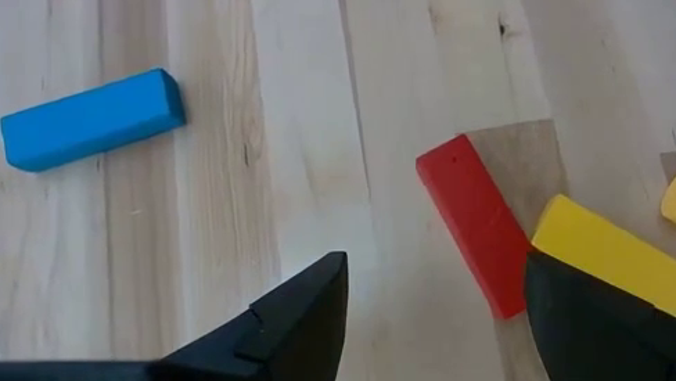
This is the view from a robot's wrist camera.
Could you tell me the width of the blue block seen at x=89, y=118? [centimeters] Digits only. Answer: 2.8
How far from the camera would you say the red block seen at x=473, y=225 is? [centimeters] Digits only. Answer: 18.4
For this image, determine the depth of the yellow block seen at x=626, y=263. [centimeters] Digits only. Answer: 17.8
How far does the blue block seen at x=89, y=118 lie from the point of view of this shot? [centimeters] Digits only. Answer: 19.9
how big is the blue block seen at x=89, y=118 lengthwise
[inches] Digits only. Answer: 3.1
